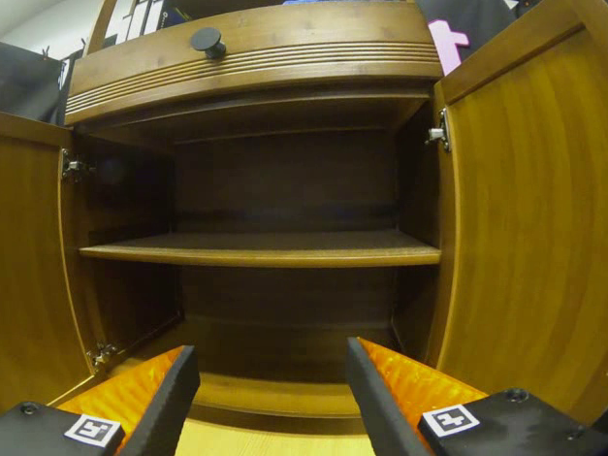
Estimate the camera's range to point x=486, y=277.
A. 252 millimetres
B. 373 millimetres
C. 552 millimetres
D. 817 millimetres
A.
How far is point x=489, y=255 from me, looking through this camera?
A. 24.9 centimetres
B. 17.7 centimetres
A.
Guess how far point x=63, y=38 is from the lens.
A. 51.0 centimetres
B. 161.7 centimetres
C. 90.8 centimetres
C.
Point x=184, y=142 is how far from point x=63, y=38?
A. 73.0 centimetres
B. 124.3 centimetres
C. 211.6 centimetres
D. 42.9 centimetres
B.
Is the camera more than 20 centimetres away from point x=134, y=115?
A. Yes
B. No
A.
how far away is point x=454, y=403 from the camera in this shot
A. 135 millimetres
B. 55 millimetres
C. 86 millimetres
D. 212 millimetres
C.
